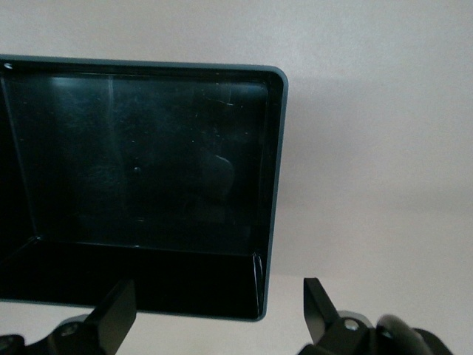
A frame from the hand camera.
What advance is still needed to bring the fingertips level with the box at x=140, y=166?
199 millimetres.
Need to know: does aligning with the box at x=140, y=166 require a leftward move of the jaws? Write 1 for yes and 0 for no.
1
